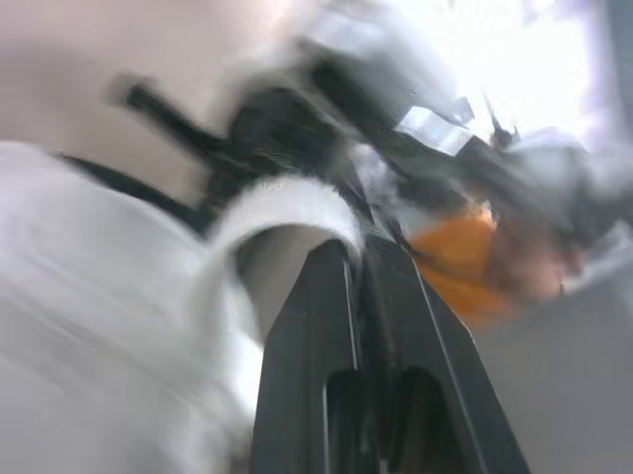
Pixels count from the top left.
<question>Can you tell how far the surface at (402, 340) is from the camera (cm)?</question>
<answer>6.0</answer>
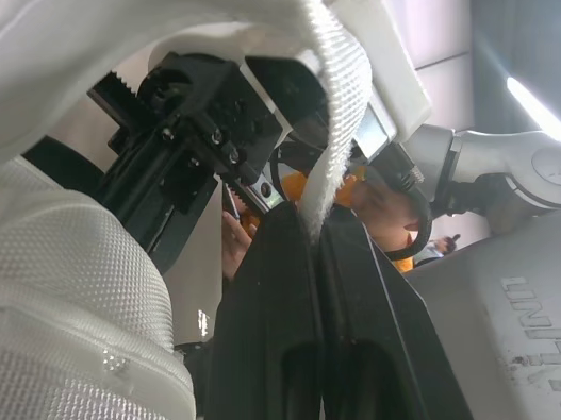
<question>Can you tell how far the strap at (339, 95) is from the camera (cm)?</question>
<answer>7.7</answer>
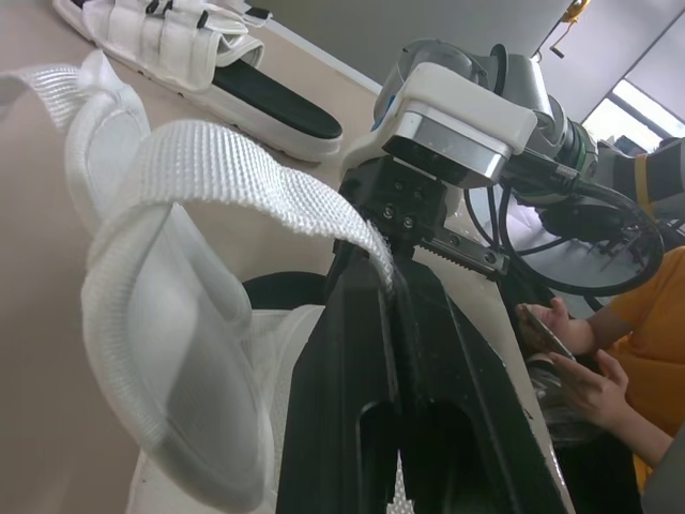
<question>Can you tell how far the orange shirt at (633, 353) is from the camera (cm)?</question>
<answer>89.0</answer>
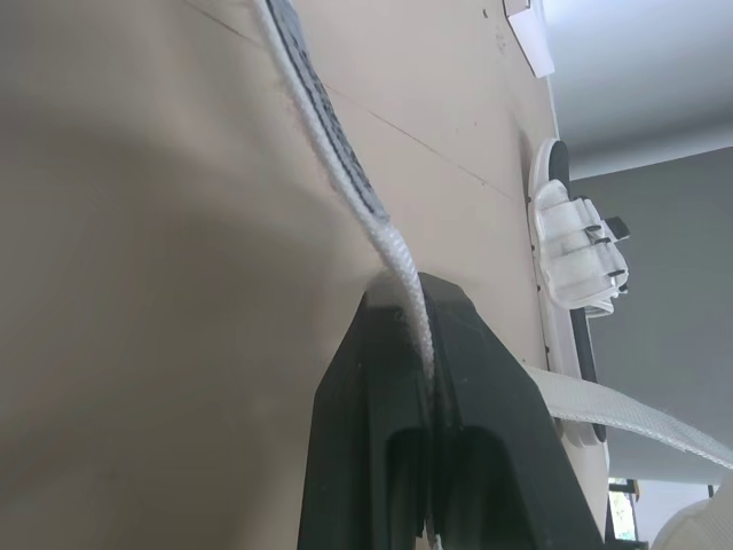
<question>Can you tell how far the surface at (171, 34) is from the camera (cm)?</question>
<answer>9.8</answer>
